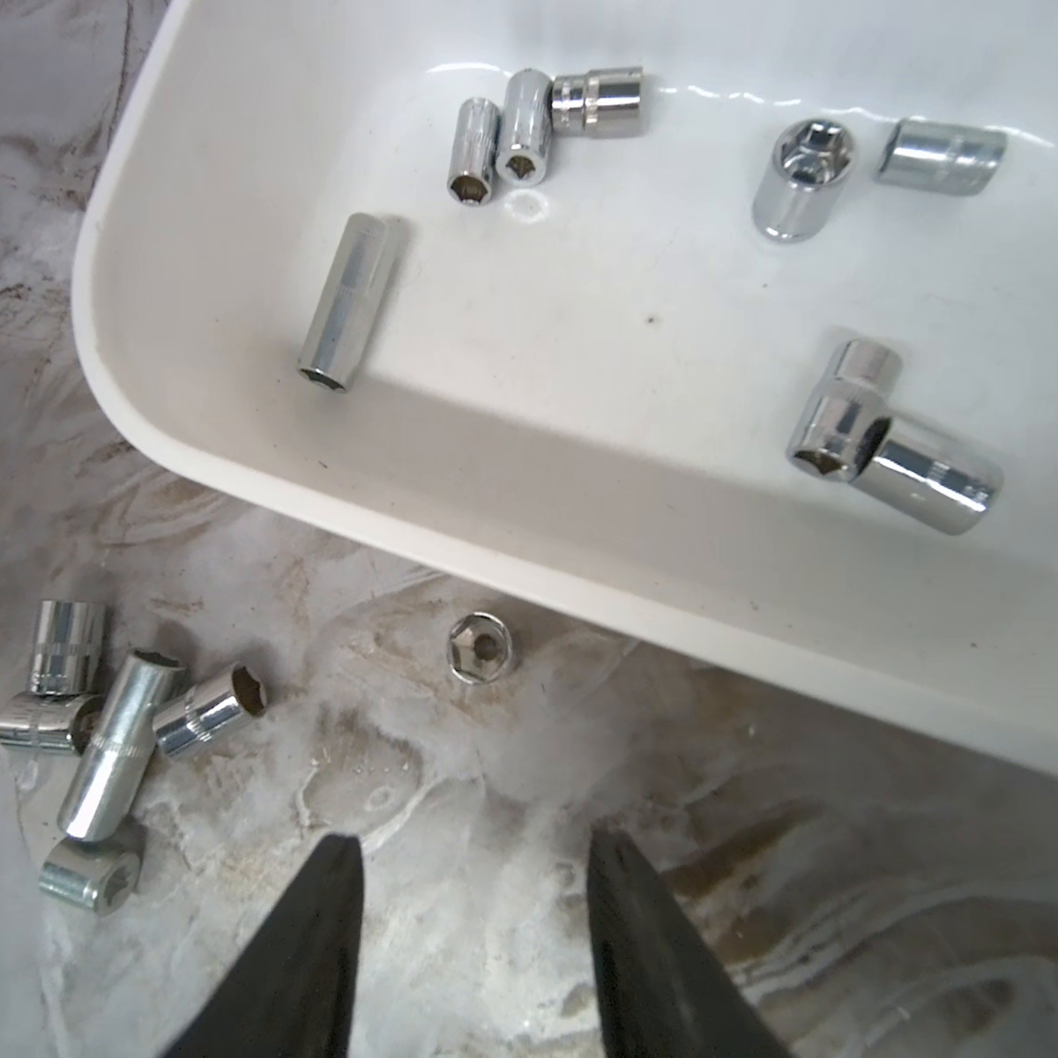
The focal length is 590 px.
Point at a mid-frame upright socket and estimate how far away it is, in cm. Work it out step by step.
Position in the image: (479, 650)
Opposite edges: (446, 650), (515, 646)
Size in the image = sqrt((515 - 446)**2 + (650 - 646)**2) = 69 px
True size ~ 1.9 cm
Depth = focal length * true size / size in the image = 590 * 1.9 / 69 = 16.2 cm
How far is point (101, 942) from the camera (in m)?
0.17
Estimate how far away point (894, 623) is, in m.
0.14
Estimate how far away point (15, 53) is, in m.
0.25
